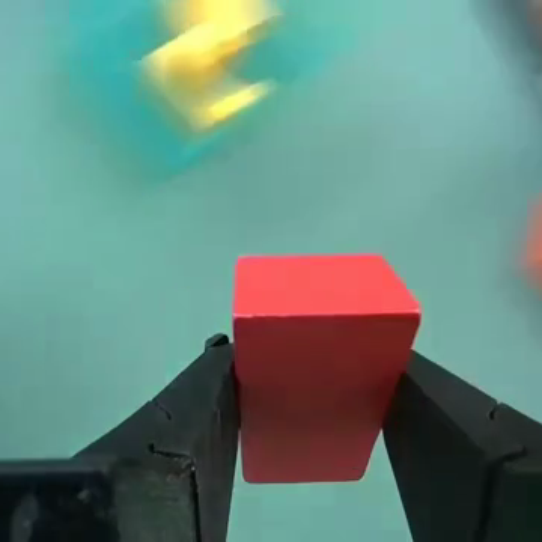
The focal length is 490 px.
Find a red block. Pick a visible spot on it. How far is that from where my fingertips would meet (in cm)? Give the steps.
Where the fingertips would meet: at (311, 360), depth ≈ 11.0 cm
Red block: at (327, 307), depth ≈ 8.2 cm
Forward = object depth − fingertip depth = 8.2 − 11.0 = -2.8 cm
Right of the fingertips ≈ 0.0 cm
Down from the fingertips ≈ -1.4 cm
Total distance = √(forward² + right² + down²) = √((-2.8)² + 0.0² + (-1.4)²) = 3.1 cm
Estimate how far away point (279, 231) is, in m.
0.369
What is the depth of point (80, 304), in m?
0.296
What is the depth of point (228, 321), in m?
0.335
